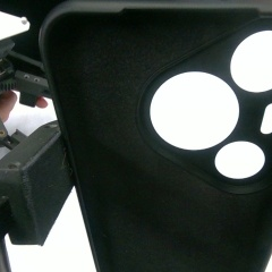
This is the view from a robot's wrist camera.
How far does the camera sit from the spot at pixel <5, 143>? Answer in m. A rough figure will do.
0.24
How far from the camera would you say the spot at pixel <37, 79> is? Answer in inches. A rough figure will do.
11
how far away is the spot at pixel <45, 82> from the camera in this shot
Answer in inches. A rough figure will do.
11
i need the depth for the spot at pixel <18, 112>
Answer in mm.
420
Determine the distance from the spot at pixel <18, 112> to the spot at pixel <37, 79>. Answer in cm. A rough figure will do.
16
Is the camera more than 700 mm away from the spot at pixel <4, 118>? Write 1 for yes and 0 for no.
0
